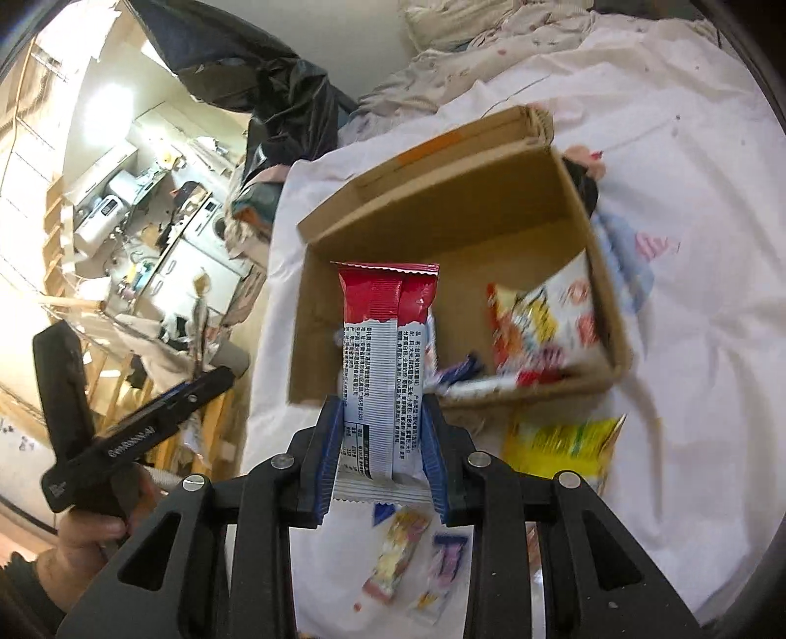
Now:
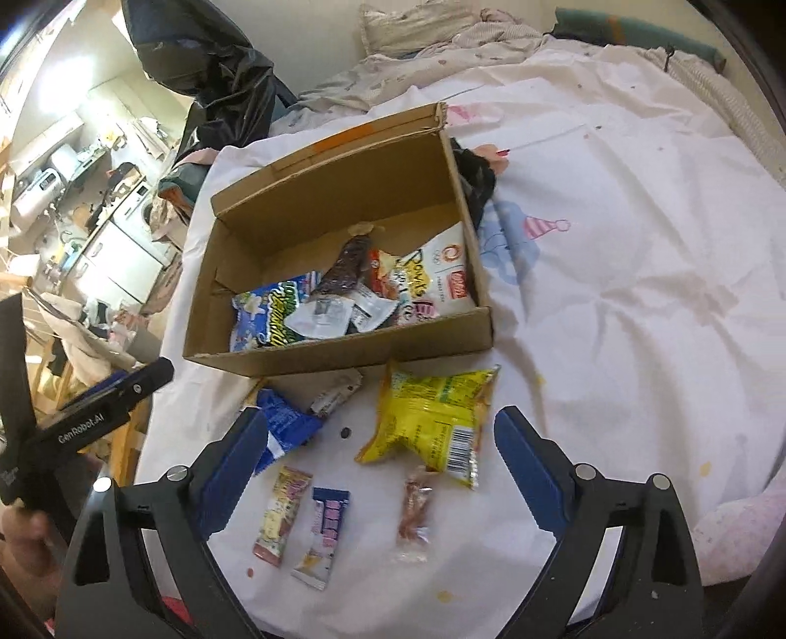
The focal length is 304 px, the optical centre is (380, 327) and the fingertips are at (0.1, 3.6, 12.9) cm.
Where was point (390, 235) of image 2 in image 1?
[499, 262]
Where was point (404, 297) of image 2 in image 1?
[530, 342]
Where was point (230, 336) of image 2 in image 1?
[336, 374]
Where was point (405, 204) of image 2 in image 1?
[512, 226]
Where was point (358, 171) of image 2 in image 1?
[462, 191]
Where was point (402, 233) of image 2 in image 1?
[512, 259]
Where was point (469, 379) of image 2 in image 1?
[599, 431]
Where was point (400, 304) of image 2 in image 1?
[527, 351]
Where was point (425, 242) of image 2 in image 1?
[547, 277]
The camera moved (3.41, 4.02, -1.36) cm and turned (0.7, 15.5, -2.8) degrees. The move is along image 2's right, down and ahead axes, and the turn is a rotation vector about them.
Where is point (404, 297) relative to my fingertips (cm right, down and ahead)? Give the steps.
Same point in image 1: (530, 342)
Lens distortion: small
Without the rotation = (530, 342) rotated by (-0.7, -15.5, 2.8) degrees = (437, 349)
Parallax in y = 349 - 297 = 52 px
Pixels from centre = 349 - 327 = 22 px
Depth = (focal length × move down - pixels from centre × move ahead) / parallax = (304 × 4.02 - 22 × (-1.36)) / 52 = (1222.08 - (-29.92)) / 52 = 1252 / 52 = 24.1 cm
Right of the camera = (x - centre x) × depth / focal length = (404 - 380) × 24.1 / 304 = 1.9 cm
Down from the camera = (y - centre y) × depth / focal length = (297 - 327) × 24.1 / 304 = -2.4 cm
From the fingertips = (right, down, depth) - fingertips = (1.9, -2.4, 24.1) - (0.1, 3.6, 12.9) = (1.8, -6.0, 11.2) cm
Between the fingers? no
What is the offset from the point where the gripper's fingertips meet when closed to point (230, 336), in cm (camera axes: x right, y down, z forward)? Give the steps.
Same point in image 1: (336, 374)
Lens distortion: small
Without the rotation = (336, 374) rotated by (-0.7, -15.5, 2.8) degrees = (244, 377)
Parallax in y = 377 - 336 = 41 px
Pixels from centre = 377 - 327 = 50 px
Depth = (focal length × move down - pixels from centre × move ahead) / parallax = (304 × 4.02 - 50 × (-1.36)) / 41 = (1222.08 - (-68)) / 41 = 1290.08 / 41 = 31.5 cm
Right of the camera ≈ -17.0 cm
Down from the camera ≈ 1.1 cm
From the fingertips = (right, down, depth) - fingertips = (-17.0, 1.1, 31.5) - (0.1, 3.6, 12.9) = (-17.1, -2.5, 18.6) cm
Between the fingers? no
